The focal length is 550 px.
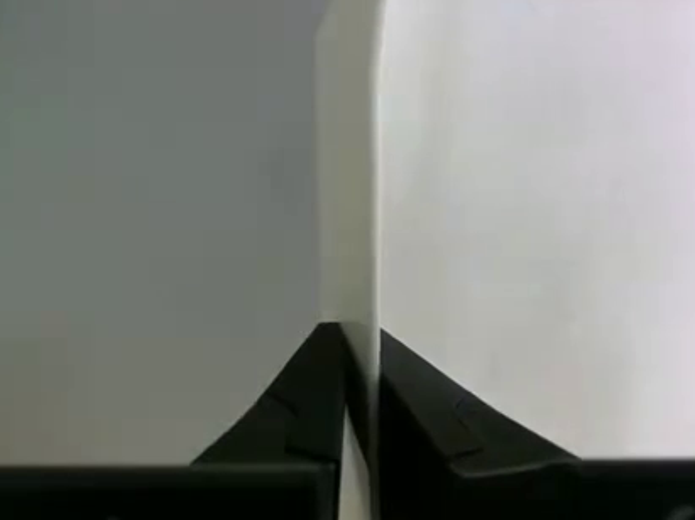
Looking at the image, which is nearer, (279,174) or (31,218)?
(31,218)

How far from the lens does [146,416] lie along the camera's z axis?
24.2cm

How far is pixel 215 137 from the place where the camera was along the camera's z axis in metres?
0.247

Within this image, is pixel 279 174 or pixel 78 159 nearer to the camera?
pixel 78 159

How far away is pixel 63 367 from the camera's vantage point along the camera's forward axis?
228 millimetres

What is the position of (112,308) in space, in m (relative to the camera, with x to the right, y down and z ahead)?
(-0.103, 0.021, 0.234)

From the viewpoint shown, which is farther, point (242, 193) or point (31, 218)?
point (242, 193)

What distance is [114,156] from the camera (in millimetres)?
230

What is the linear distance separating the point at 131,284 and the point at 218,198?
2.16 inches

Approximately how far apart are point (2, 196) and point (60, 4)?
8.3 cm

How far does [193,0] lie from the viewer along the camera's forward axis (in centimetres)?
24.0

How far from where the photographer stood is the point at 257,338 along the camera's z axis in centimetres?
26.1

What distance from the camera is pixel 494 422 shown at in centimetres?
6.7

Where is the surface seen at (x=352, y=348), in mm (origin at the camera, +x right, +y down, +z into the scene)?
(1, 15, 94)

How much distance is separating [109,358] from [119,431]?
0.110 ft

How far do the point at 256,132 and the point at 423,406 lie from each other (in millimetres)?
207

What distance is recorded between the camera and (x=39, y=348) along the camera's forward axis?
0.733ft

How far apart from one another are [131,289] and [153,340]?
0.082 ft

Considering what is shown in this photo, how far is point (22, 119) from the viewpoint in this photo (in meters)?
0.215

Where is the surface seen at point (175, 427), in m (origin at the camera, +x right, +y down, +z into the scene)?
(-0.079, 0.077, 0.248)
